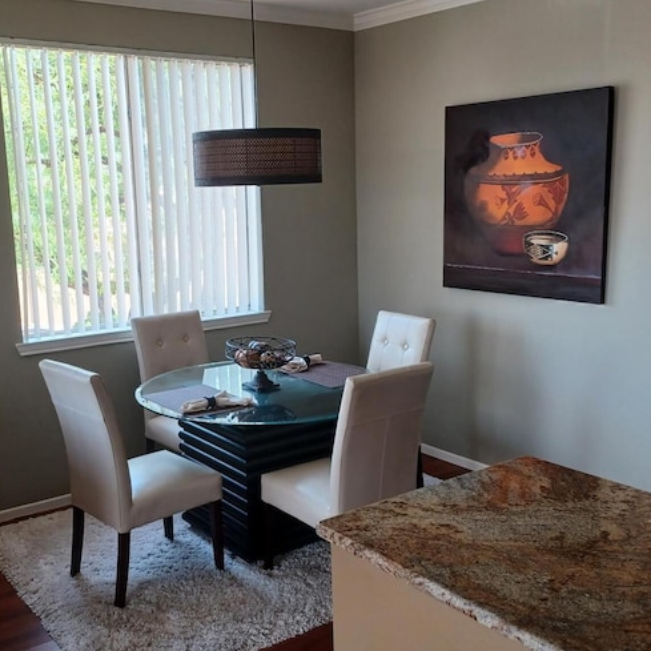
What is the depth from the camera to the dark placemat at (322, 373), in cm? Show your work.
Edge pixels: (289, 375), (365, 370)
True span across the line of sight ~ 36.4 cm
Apparent span = sqrt((365 - 289)**2 + (375 - 370)**2) = 76 px
Focal length ~ 800 px
Depth = focal length * true span / apparent span = 800 * 36.4 / 76 = 383.2 cm
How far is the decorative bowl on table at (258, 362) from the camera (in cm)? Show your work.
Edge pixels: (225, 353), (295, 353)
True span across the line of sight ~ 31.9 cm
Apparent span = 295 - 225 = 70 px
Depth = focal length * true span / apparent span = 800 * 31.9 / 70 = 364.6 cm
